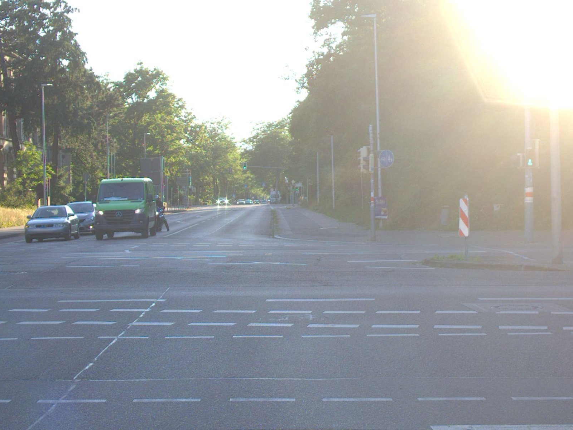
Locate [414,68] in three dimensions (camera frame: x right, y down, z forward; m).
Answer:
(5.53, -6.31, 53.16)

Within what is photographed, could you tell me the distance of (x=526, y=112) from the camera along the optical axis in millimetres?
42587

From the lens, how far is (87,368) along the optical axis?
10770mm

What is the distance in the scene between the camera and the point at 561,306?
53.2ft

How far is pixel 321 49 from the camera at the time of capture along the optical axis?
57.3 metres

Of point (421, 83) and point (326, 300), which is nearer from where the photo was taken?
point (326, 300)

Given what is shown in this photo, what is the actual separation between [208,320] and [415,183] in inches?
1306

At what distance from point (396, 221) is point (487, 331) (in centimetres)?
3662

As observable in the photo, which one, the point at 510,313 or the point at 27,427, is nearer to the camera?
the point at 27,427

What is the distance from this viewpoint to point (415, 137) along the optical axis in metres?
49.0

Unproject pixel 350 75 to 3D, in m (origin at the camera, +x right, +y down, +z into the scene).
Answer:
(2.92, -6.27, 55.59)

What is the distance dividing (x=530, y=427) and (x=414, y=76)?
45114 millimetres

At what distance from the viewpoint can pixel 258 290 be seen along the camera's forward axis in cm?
1944

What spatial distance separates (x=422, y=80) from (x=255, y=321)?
130 feet

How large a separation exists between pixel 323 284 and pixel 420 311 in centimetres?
494

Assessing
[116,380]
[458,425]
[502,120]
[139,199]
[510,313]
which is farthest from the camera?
[139,199]

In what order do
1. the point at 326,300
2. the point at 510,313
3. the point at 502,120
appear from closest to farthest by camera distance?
1. the point at 510,313
2. the point at 326,300
3. the point at 502,120

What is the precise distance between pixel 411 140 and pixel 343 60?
31.3 feet

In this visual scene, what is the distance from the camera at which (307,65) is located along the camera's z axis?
5351 cm

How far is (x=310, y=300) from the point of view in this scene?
17.5 m

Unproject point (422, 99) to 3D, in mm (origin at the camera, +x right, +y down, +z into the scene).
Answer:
(5701, -4839, 51571)

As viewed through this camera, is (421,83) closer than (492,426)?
No

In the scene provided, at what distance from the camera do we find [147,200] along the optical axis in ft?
153
